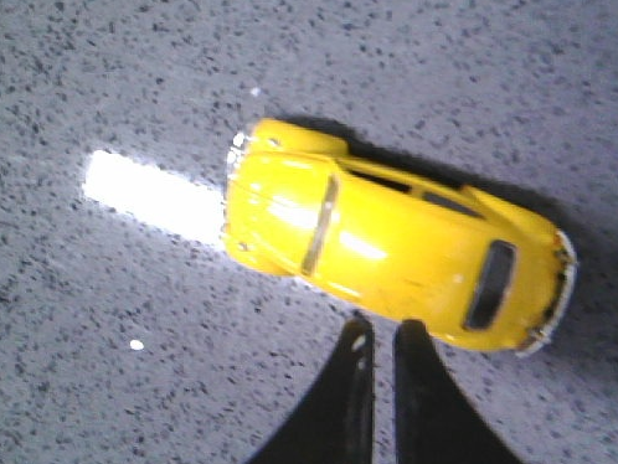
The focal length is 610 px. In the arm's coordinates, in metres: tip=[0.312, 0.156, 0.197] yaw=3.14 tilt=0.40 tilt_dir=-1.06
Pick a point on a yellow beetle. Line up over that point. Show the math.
Yellow beetle: at (403, 245)
Where the gripper would land: (415, 313)
Offset right in the image ≈ -0.002 m
Offset up in the image ≈ 0.019 m
Image right, in the arm's axes = (cos(yaw), sin(yaw)) = (cos(3.14), sin(3.14)) = (-1.000, 0.002)
Image up, in the arm's axes = (-sin(yaw), cos(yaw)) = (-0.002, -1.000)
Move = offset right * image right + offset up * image up = -0.002 * (-1.000, 0.002) + 0.019 * (-0.002, -1.000) = (0.002, -0.019) m
Goal = tip + move = (0.312, 0.156) + (0.002, -0.019) = (0.314, 0.137) m
Length of the move = sqrt(0.002^2 + (-0.019)^2) = 0.019 m
Lined up already (within 0.02 m)? 0.019 < 0.02, so yes
